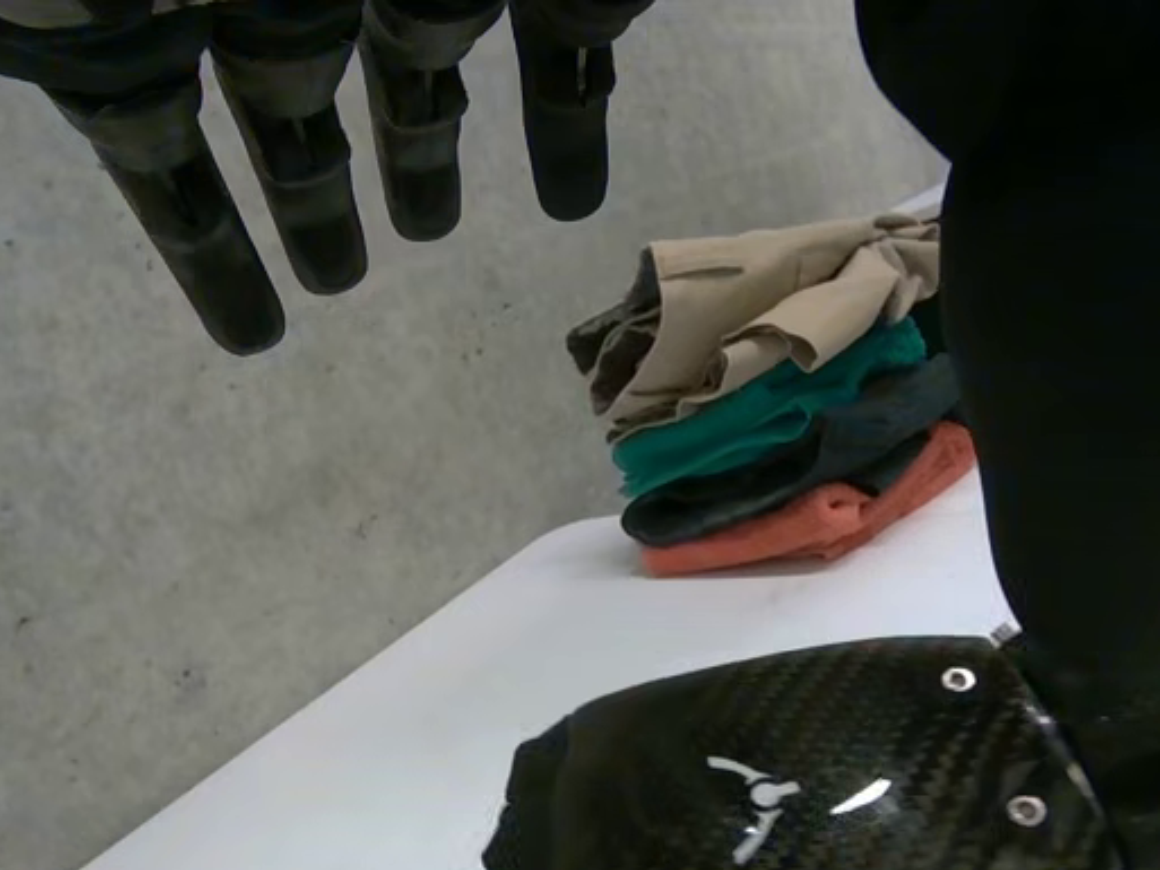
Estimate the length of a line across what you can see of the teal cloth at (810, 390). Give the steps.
True size ≈ 23.8 cm
Endpoints: (625, 480), (922, 336)
Size in pixels = √((922 − 625)² + (480 − 336)²) = 330 px
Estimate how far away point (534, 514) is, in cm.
98.9
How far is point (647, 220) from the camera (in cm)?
121.3
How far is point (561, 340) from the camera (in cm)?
105.1
